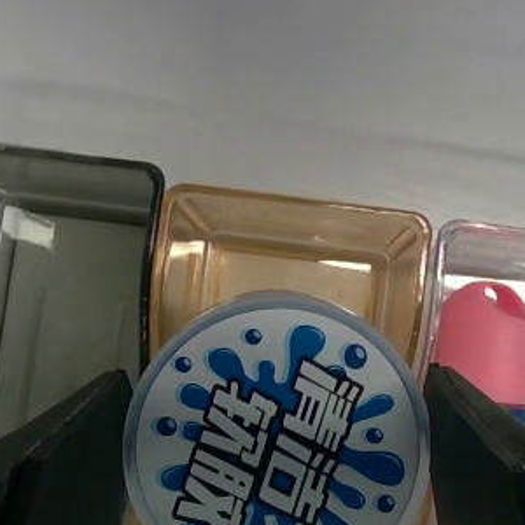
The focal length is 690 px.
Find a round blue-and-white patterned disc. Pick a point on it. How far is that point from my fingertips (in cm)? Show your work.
Where the fingertips would meet: pixel (280, 385), depth ~ 14.9 cm
Round blue-and-white patterned disc: pixel (275, 443), depth ~ 13.5 cm
Ahead = object depth - fingertip depth = 13.5 - 14.9 = -1.4 cm
Right of the fingertips ~ 0.0 cm
Down from the fingertips ~ 1.0 cm
Distance = sqrt(ahead**2 + right**2 + down**2) = sqrt((-1.4)**2 + 0.0**2 + 1.0**2) = 1.7 cm
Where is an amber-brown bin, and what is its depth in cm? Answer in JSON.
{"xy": [294, 221], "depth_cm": 21.6}
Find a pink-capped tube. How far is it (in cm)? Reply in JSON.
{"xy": [494, 335], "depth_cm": 22.5}
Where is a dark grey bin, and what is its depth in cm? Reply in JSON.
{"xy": [21, 221], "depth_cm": 27.0}
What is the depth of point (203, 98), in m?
0.28
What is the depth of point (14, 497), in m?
0.09
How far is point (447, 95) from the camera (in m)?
0.28
